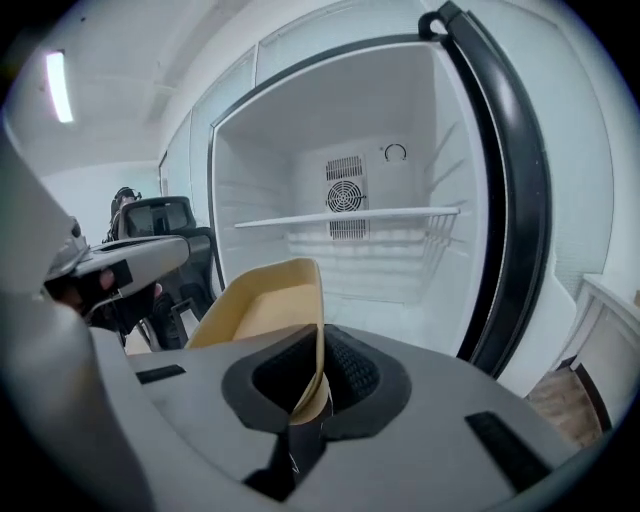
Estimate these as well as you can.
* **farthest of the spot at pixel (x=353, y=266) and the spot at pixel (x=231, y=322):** the spot at pixel (x=353, y=266)
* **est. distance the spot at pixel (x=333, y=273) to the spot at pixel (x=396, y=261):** 16.4 centimetres
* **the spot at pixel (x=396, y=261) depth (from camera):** 32.9 centimetres
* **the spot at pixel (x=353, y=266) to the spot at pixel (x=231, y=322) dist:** 29.4 centimetres
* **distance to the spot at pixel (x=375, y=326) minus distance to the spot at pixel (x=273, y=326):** 15.1 centimetres
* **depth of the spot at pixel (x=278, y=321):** 15.6 centimetres
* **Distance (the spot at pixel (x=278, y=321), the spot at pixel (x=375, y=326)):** 24.0 centimetres
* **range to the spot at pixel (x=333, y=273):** 40.5 centimetres
